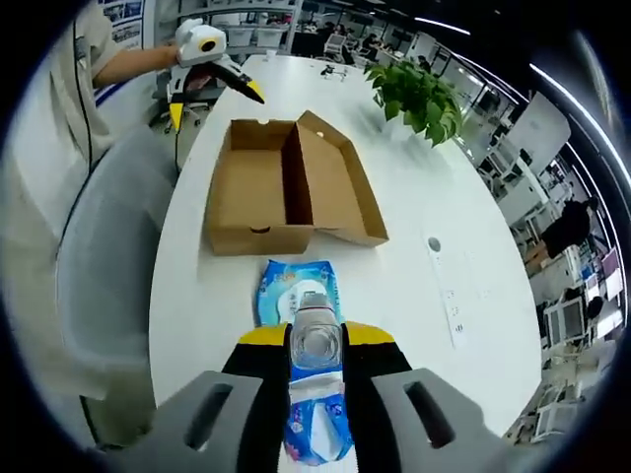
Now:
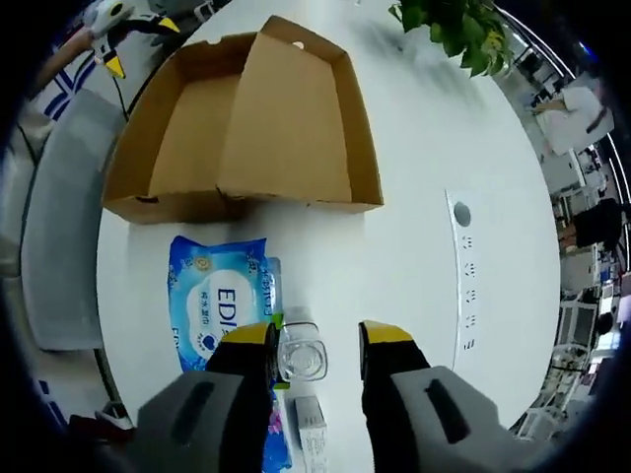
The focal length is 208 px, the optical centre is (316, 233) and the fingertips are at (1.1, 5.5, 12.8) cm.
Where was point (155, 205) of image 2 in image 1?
[259, 235]
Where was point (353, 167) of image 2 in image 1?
[365, 214]
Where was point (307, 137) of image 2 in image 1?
[340, 199]
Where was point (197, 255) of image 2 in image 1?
[287, 271]
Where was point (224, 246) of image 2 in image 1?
[304, 265]
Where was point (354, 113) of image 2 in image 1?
[361, 184]
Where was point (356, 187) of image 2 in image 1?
[369, 229]
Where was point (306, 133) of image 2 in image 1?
[339, 197]
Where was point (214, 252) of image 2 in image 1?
[298, 269]
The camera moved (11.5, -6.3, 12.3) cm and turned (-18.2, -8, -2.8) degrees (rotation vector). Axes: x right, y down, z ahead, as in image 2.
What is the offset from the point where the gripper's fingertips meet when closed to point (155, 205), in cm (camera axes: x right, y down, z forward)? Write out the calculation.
Match in image 1: (259, 235)
Lens distortion: too large to triangulate
Depth ~ 15.5 cm
Right of the camera ~ -15.5 cm
Down from the camera ~ -2.7 cm
Offset = (right, down, depth) - fingertips = (-15.5, -2.7, 15.5) - (1.1, 5.5, 12.8) = (-16.6, -8.2, 2.7) cm
Between the fingers? no
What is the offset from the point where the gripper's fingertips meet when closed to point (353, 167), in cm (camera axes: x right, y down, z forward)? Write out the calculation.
Match in image 1: (365, 214)
Lens distortion: small
Without the rotation = (365, 214) rotated by (18.2, 8, 2.8) degrees = (406, 144)
Parallax in x = 406 - 353 = 53 px
Pixels from centre = 406 - 316 = 90 px
Depth = (focal length * move right - pixels from centre * move ahead) / parallax = (208 * 11.5 - 90 * 12.3) / 53 = (2392 - 1107) / 53 = 1285 / 53 = 24.2 cm
Right of the camera ~ 4.5 cm
Down from the camera ~ -8.1 cm
Offset = (right, down, depth) - fingertips = (4.5, -8.1, 24.2) - (1.1, 5.5, 12.8) = (3.4, -13.6, 11.4) cm
Between the fingers? no
